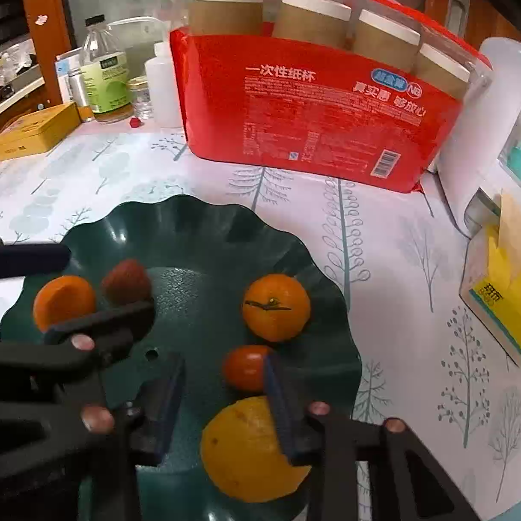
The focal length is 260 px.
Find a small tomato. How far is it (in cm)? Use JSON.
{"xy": [245, 368], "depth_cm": 12.7}
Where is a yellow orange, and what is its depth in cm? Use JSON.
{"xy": [248, 450], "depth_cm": 9.1}
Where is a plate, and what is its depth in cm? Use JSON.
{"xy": [179, 210], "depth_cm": 19.3}
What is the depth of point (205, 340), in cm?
16.2
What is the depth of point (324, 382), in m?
0.14
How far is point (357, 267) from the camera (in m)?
0.20
